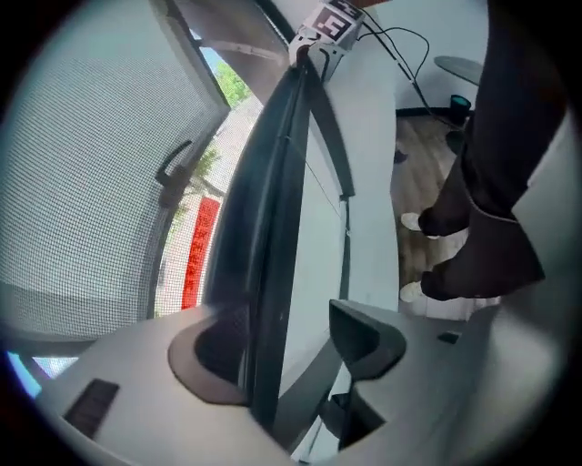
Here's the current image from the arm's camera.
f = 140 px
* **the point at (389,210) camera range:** 82.4 centimeters
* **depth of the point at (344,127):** 50.4 centimeters
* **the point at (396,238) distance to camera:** 79.3 centimeters
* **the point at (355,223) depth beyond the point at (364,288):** 15.2 centimeters
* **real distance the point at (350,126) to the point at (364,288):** 88.8 centimeters
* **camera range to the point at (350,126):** 49.5 centimeters
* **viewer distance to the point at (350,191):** 92.2 centimeters
